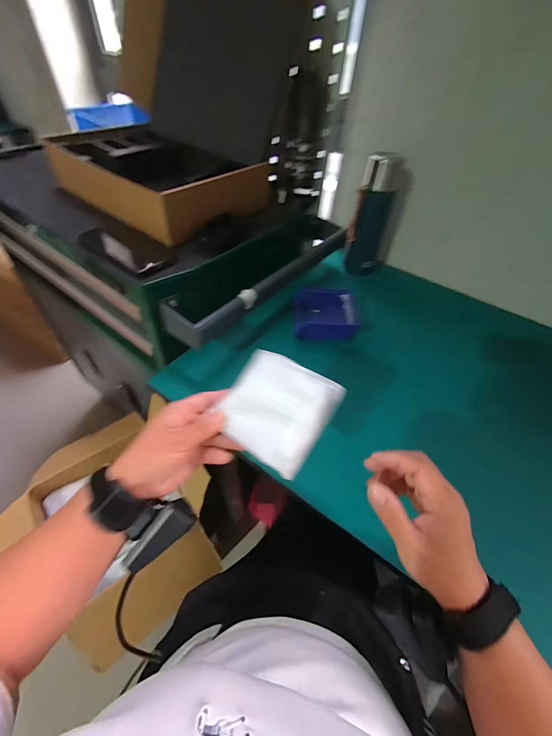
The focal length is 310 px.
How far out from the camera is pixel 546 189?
1.705 ft

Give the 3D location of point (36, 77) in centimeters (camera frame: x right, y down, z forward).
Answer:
(-79.8, -96.6, 103.2)

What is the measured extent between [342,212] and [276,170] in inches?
7.05

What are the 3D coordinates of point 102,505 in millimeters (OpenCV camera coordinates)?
(-149, 117, 265)

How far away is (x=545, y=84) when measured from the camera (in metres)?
0.514

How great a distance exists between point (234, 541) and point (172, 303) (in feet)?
2.655

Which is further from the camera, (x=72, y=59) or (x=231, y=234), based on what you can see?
(x=72, y=59)

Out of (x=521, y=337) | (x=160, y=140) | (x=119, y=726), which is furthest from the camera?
(x=160, y=140)

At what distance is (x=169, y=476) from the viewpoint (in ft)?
0.960

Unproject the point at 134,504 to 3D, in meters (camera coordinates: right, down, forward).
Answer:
(-0.127, 0.122, 0.277)

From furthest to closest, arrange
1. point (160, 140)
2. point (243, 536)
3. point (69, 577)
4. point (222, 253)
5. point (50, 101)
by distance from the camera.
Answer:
point (50, 101) → point (243, 536) → point (160, 140) → point (222, 253) → point (69, 577)

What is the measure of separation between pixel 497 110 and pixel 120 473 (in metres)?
0.849

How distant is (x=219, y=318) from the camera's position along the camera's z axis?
1.546 feet

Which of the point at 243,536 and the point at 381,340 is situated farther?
the point at 243,536

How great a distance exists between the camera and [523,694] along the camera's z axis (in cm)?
21.0

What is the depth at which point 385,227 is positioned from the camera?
66.1 centimetres

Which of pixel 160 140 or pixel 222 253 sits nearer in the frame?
pixel 222 253

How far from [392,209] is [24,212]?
69.8cm

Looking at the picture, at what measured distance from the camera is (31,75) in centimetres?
103.7

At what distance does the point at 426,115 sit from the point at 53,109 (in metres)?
1.241

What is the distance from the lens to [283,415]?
29.2 cm

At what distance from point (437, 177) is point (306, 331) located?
475 millimetres

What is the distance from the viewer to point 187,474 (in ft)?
1.022
